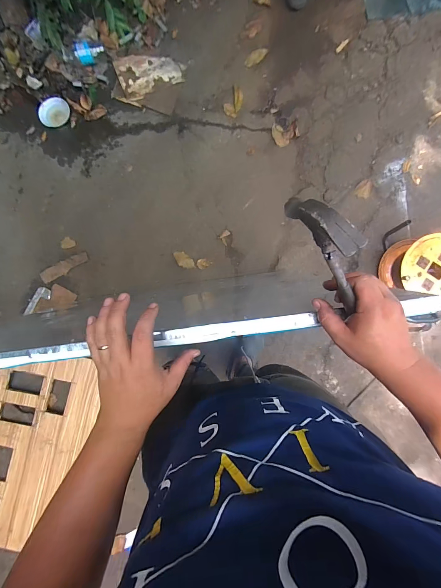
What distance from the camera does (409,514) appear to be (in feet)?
0.600

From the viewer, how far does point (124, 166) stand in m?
1.327

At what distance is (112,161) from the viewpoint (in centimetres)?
132.9

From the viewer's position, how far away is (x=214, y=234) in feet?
4.321

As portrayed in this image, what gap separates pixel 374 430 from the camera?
1216 mm

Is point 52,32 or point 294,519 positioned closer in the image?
point 294,519

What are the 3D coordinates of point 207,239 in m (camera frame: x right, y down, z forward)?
(-0.060, -0.256, 1.313)

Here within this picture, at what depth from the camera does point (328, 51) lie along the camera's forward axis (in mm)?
1342

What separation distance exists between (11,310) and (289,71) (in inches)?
68.58

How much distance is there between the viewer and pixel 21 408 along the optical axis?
1256 mm

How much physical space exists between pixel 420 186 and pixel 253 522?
156.9cm

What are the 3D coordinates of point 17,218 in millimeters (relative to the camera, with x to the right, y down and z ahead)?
(-961, -359, 1318)

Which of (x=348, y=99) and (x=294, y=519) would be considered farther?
(x=348, y=99)

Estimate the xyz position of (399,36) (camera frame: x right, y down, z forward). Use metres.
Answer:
(0.842, -1.212, 1.313)

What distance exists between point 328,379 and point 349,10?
174.3 centimetres

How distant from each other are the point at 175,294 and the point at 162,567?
1.139 m

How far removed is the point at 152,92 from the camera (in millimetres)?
1335

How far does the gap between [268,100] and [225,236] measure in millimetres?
699

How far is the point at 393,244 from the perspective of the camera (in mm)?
1245

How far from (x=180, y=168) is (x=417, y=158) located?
1.112 metres
